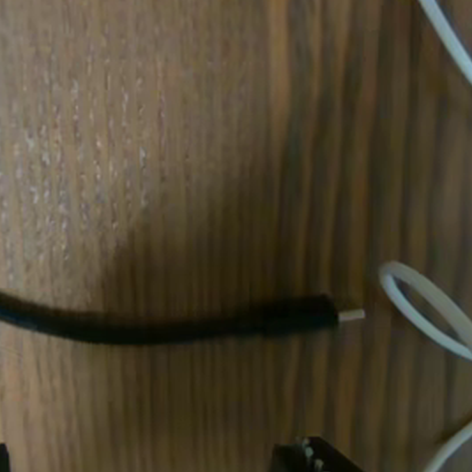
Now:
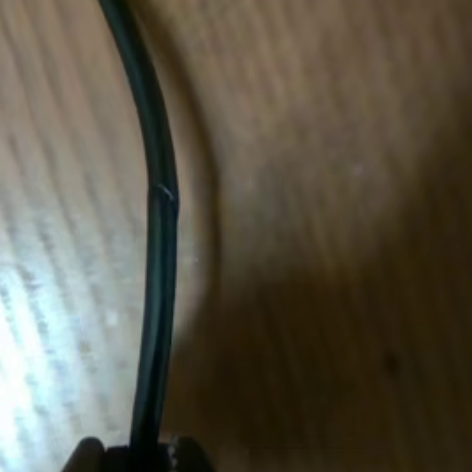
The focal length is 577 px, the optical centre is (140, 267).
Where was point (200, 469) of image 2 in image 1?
on the gripper
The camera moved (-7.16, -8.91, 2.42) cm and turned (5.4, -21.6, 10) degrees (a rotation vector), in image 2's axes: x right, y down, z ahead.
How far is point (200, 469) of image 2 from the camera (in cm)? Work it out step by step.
Same point in image 1: it moves with the camera, so can't triangulate
Depth ≈ 8.0 cm
